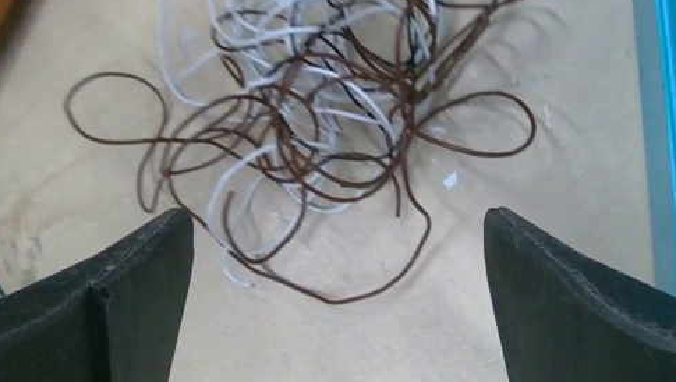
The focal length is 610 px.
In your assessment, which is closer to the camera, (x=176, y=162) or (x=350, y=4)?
(x=350, y=4)

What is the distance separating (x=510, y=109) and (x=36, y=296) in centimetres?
19.5

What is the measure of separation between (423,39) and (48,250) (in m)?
0.233

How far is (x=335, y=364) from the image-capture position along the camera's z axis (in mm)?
267

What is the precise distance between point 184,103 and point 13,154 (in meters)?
0.122

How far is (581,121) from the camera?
231 mm

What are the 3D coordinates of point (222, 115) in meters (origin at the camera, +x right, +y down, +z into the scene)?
(-0.056, -0.037, 0.294)

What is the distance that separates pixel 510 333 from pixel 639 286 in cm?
3.8

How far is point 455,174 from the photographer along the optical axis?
0.818 feet

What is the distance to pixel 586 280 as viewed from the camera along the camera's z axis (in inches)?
3.79

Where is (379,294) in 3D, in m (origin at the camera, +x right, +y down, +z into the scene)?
(0.018, 0.044, 0.261)

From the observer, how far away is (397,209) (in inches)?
10.10

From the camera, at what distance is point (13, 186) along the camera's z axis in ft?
1.142

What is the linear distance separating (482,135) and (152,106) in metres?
0.169

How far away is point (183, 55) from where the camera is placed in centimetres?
30.5

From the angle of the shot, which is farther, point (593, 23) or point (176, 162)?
point (176, 162)

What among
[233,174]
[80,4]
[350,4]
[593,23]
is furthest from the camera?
[80,4]

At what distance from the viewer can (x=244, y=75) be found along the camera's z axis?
291 mm

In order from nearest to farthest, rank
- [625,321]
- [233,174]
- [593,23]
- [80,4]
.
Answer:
[625,321]
[593,23]
[233,174]
[80,4]

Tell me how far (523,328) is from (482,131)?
0.139m

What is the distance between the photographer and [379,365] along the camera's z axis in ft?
0.852

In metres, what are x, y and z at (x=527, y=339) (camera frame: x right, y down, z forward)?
(0.036, 0.028, 0.116)

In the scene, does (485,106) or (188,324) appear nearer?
(485,106)
